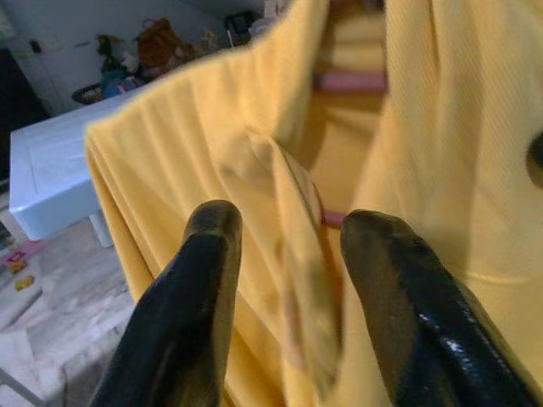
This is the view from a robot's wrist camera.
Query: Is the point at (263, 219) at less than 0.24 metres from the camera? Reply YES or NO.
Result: YES
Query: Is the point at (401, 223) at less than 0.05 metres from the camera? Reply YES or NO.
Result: NO
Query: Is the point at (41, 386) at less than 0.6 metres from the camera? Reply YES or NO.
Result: NO
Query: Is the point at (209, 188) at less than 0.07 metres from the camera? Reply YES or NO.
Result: NO
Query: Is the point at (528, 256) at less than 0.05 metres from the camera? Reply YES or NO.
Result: NO
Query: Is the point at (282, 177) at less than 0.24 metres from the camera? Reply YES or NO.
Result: YES
